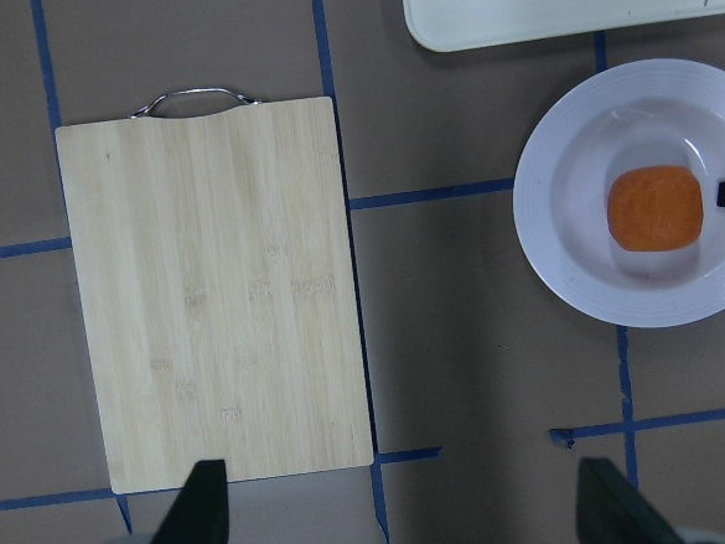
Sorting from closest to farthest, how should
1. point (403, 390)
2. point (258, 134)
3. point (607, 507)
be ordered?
point (607, 507)
point (258, 134)
point (403, 390)

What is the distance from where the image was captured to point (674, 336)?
1.758ft

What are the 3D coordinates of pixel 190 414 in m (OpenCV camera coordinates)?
(-0.156, 0.129, 0.518)

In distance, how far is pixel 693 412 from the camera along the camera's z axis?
0.543 m

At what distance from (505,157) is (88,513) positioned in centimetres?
50.7

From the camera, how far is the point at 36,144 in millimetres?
500

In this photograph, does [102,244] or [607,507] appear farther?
[102,244]

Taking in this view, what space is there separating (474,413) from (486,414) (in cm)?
1.2

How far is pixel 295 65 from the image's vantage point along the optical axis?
500 mm

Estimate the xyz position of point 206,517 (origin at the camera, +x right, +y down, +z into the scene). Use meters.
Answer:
(-0.035, 0.054, 0.127)

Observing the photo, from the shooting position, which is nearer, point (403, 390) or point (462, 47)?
point (462, 47)

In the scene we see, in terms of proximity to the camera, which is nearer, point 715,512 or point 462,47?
point 462,47

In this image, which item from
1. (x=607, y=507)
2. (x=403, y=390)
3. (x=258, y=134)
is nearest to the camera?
(x=607, y=507)

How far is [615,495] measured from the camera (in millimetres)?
127

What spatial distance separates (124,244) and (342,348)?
213mm

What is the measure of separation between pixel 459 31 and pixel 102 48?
311 millimetres

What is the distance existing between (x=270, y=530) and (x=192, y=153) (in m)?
0.356

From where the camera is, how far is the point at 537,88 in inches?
20.11

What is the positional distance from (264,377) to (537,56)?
1.226 feet

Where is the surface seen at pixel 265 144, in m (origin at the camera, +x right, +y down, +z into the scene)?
(-0.084, -0.111, 0.497)

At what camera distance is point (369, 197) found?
1.690 ft

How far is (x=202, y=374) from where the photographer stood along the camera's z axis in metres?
0.514

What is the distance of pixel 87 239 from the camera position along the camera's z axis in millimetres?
502
